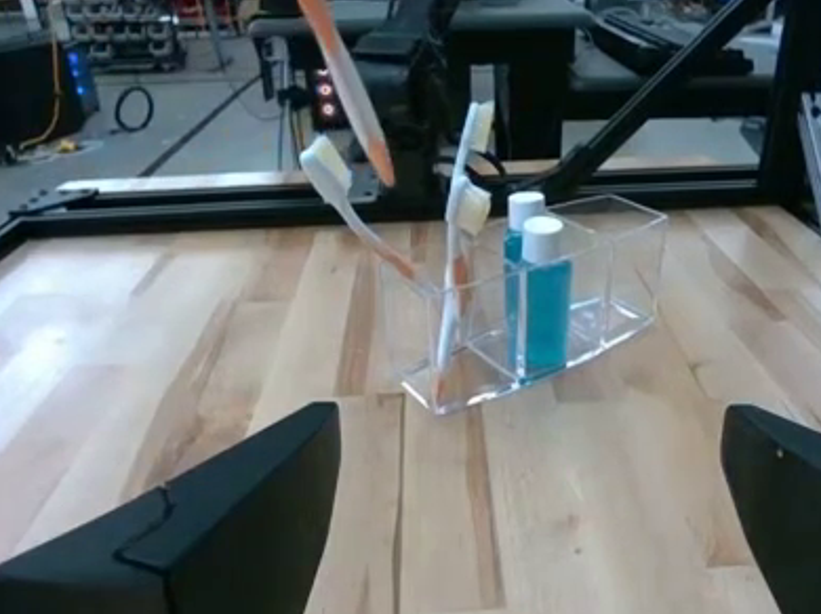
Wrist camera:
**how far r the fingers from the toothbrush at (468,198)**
I estimate 27.1 cm.

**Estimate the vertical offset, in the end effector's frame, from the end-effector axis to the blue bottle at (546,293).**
Move 7.0 cm down.

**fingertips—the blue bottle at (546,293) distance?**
29.0 cm in a straight line.

